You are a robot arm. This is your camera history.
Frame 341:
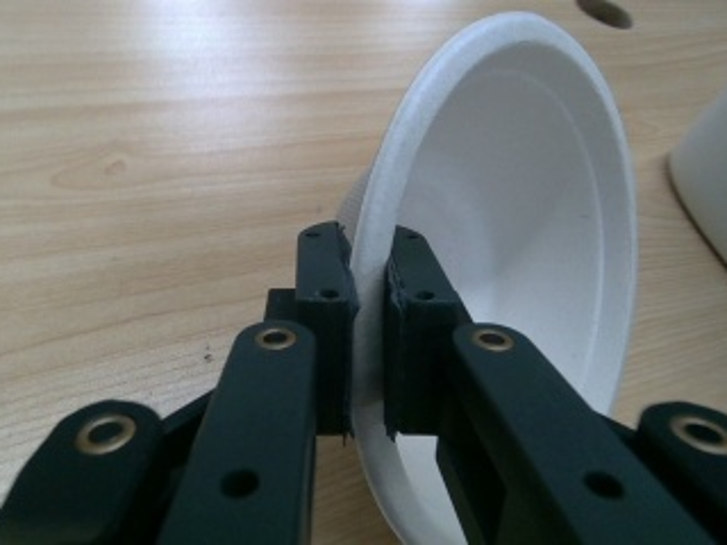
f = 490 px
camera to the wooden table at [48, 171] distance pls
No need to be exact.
18cm

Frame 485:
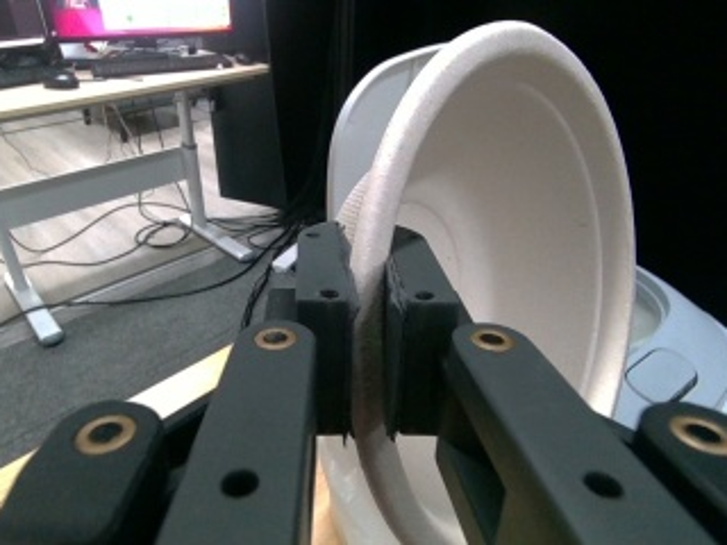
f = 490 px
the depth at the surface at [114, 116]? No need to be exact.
325cm

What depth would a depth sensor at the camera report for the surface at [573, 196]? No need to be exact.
18cm

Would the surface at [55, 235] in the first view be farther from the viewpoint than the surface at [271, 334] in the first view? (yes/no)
yes

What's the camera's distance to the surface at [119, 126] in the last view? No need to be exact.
323cm

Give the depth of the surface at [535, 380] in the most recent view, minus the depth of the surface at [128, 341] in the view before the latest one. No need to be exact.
-8cm

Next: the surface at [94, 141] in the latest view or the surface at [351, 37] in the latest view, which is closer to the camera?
the surface at [351, 37] in the latest view

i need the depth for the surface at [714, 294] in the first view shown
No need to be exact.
24cm

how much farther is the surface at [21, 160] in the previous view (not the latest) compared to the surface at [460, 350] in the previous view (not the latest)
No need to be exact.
10cm

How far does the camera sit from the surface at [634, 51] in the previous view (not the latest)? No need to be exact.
38cm

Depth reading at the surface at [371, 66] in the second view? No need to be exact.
147cm

